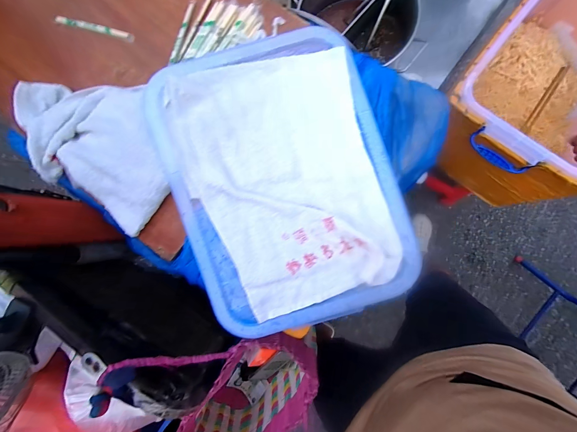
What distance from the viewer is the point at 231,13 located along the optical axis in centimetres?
47.9

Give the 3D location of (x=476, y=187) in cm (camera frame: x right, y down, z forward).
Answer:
(62.3, -9.3, 83.8)

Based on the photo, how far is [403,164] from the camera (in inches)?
17.60

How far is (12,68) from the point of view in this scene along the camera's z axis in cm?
58.7

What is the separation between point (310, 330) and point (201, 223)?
0.446 meters

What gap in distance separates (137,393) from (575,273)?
6.186ft

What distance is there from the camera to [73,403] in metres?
0.613

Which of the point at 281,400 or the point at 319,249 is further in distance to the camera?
the point at 281,400

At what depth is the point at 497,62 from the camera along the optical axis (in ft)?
2.448

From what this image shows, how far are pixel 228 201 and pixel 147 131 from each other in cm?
17.8

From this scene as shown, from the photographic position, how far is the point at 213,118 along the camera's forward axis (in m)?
0.424

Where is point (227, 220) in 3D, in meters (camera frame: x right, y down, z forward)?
(-0.105, 0.008, 0.437)

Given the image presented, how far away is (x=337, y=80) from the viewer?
0.426 metres

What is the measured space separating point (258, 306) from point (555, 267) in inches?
64.45

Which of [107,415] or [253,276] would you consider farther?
[107,415]

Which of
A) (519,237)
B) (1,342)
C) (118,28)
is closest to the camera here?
(1,342)

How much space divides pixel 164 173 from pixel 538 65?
1.034 meters

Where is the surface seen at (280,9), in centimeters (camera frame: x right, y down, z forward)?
(-1.5, -39.1, 47.9)

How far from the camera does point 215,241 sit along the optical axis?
446mm

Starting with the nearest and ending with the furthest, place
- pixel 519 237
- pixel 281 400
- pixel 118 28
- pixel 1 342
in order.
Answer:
pixel 1 342, pixel 118 28, pixel 281 400, pixel 519 237

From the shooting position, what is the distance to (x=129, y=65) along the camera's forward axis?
1.683ft

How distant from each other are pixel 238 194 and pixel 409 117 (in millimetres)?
328

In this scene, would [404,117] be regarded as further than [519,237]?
No
